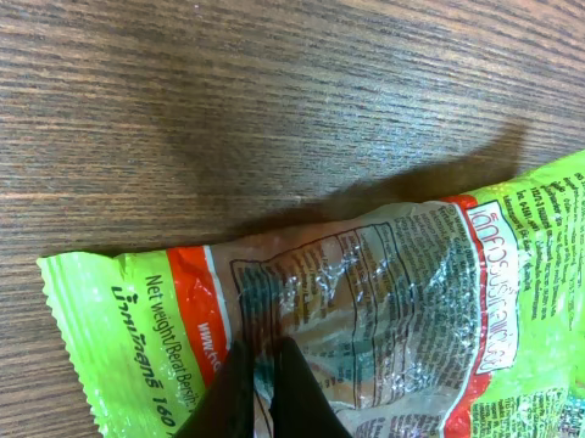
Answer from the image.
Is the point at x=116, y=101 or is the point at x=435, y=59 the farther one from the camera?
The point at x=435, y=59, it's more distant.
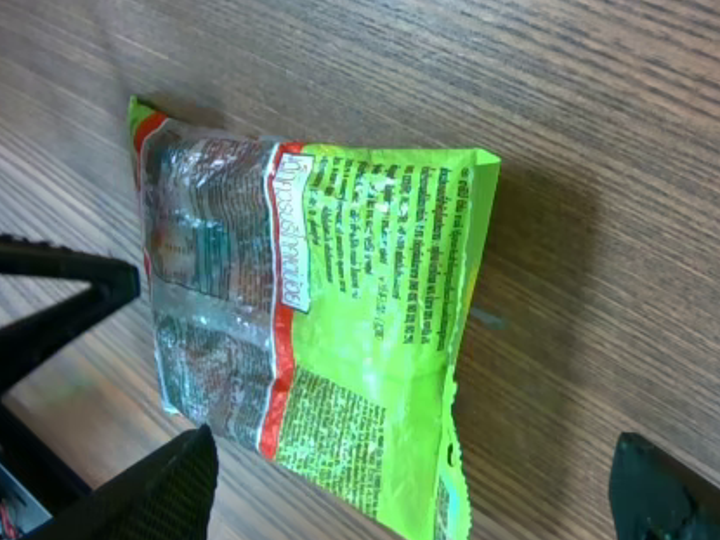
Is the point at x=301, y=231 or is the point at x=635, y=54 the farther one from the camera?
The point at x=301, y=231, it's more distant.
